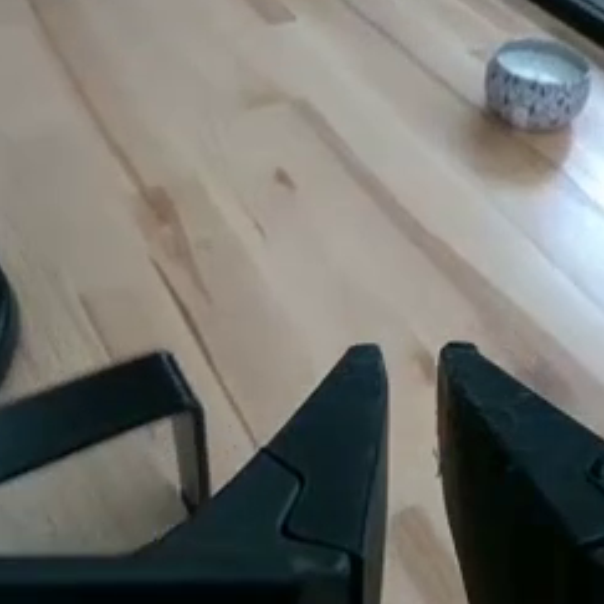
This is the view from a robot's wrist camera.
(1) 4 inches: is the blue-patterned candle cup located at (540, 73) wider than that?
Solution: No
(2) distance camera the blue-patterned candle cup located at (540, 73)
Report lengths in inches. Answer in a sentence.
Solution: That's 18.8 inches.
